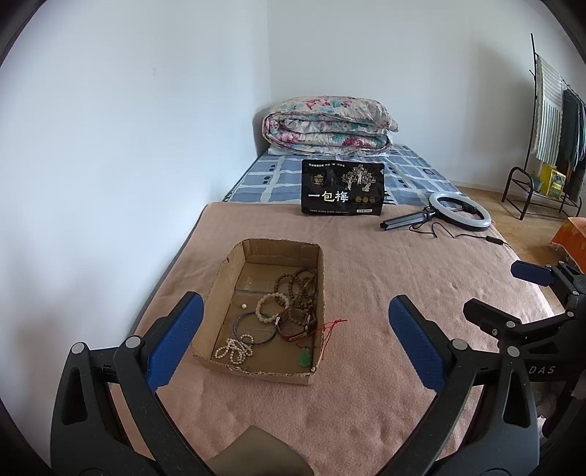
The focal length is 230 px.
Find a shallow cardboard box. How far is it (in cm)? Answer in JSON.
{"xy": [234, 271], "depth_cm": 42.7}
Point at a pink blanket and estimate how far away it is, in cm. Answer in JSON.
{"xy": [366, 278], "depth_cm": 43.4}
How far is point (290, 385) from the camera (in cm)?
26.8
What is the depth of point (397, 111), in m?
1.393
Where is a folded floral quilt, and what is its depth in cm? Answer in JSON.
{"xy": [330, 126], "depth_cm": 111.2}
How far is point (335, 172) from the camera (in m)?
0.594
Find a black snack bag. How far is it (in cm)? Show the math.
Location: (342, 189)
Opposite edges: (342, 215), (343, 161)
Apparent size = √((343 − 342)² + (215 − 161)²) = 54 px
Physical size ≈ 15.0 cm
Distance = focal length × physical size ÷ apparent size = 230 × 15.0 ÷ 54 = 63.9 cm
